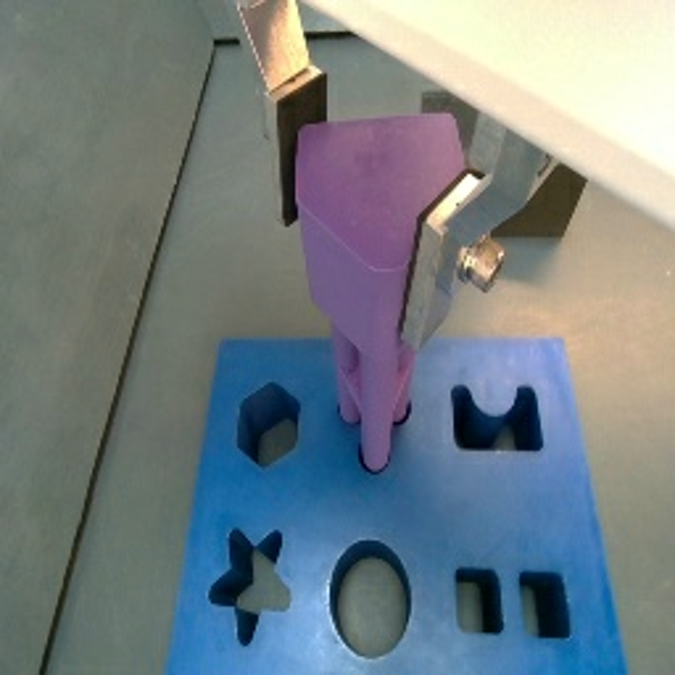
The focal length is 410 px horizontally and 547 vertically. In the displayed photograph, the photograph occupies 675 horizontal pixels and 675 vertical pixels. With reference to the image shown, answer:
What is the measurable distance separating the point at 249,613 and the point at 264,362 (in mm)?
115

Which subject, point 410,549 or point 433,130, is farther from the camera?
point 410,549

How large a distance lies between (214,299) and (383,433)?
207 millimetres

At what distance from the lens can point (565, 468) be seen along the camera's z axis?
231 mm

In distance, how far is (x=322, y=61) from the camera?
479 millimetres

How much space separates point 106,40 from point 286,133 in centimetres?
35.6

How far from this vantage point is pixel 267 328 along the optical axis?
1.139ft

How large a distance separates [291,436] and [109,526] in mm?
141

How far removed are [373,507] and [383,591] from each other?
0.181 feet

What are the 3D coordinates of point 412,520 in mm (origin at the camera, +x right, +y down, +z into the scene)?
(46, 75, 229)

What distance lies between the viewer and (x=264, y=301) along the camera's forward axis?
358 mm

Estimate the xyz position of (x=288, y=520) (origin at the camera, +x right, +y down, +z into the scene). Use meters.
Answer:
(-0.023, 0.077, 0.236)

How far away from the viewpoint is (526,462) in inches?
9.21

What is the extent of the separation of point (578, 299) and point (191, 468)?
1.040 ft

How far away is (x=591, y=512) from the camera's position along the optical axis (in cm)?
22.0

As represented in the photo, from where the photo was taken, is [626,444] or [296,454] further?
[626,444]

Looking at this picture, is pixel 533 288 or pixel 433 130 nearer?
pixel 433 130

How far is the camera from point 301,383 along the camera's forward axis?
0.269 meters

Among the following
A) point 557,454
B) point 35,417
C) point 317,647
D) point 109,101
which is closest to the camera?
point 317,647

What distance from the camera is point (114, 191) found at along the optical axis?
37.1 cm

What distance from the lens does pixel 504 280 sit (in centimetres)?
34.0

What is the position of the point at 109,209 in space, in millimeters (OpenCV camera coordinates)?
(-196, -87, 364)

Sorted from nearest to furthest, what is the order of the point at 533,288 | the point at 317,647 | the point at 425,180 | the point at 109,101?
the point at 425,180 < the point at 317,647 < the point at 533,288 < the point at 109,101
